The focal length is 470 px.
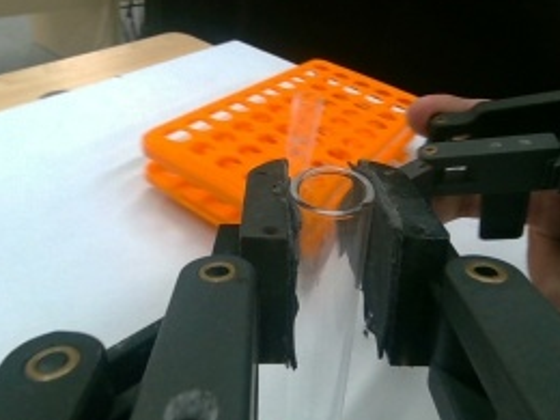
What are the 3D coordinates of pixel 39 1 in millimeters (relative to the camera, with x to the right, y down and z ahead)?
(-806, -701, 1525)

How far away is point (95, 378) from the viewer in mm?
58

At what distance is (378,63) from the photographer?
115.3cm

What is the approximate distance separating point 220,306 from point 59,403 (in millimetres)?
23

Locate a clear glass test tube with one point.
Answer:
[326, 268]

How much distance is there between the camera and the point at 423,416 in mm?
237

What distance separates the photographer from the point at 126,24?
1.774 m

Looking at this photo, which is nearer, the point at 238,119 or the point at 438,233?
the point at 438,233

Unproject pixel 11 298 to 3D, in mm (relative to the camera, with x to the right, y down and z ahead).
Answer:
(-142, 47, 246)

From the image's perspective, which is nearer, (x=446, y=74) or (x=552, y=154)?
(x=552, y=154)

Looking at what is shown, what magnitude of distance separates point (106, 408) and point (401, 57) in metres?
1.160

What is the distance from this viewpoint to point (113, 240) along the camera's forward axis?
0.959ft

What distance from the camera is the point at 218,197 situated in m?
0.284

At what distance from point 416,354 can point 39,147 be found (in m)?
0.346

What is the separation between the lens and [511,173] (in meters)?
0.171

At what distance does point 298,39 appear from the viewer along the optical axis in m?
1.270

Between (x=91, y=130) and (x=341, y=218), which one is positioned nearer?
(x=341, y=218)
